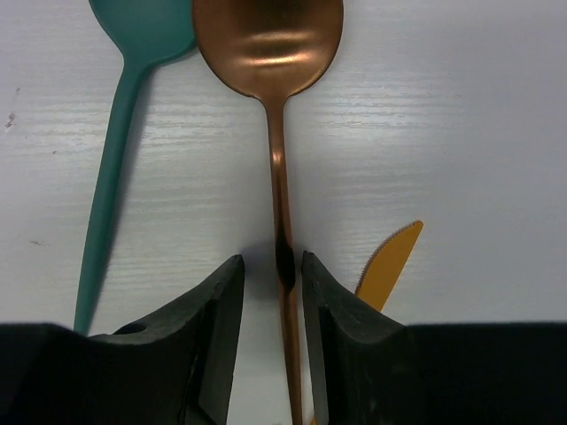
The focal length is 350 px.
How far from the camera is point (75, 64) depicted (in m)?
0.13

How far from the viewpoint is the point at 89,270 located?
0.15 meters

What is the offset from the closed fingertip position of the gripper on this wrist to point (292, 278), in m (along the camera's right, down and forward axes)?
(0.008, 0.008, 0.000)

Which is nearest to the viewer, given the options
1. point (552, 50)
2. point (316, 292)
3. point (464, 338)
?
point (464, 338)

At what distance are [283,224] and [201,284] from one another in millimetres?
46

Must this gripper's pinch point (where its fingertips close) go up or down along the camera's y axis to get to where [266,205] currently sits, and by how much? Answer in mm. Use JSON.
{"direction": "up", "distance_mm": 23}

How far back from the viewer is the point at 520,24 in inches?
4.85

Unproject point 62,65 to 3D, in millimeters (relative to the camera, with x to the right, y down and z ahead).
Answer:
(-81, -55, 126)

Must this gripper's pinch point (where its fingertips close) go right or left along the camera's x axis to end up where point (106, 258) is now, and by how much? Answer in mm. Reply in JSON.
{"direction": "left", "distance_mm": 71}

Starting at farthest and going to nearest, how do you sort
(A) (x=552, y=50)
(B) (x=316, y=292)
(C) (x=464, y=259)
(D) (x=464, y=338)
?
(C) (x=464, y=259) > (A) (x=552, y=50) > (B) (x=316, y=292) > (D) (x=464, y=338)

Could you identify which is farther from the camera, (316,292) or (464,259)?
(464,259)

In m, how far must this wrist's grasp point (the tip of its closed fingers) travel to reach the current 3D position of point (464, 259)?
0.08

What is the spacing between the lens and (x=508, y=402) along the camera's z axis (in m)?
0.03

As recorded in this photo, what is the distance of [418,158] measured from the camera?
0.14 m

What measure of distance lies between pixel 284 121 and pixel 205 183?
40 millimetres

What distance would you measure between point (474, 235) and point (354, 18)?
9.9 cm

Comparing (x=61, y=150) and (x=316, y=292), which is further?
(x=61, y=150)

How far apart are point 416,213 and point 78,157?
5.41 inches

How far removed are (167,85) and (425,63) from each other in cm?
9.5

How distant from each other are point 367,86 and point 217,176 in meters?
0.07

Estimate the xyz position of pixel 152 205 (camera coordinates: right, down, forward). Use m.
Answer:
(-0.054, -0.004, 0.142)

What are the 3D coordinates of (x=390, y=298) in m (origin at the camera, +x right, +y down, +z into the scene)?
(0.047, 0.037, 0.156)

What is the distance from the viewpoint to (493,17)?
0.12 meters

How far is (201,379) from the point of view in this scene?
0.07 m

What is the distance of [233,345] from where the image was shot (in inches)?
4.39

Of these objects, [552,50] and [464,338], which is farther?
[552,50]

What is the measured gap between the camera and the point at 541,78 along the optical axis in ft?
0.42
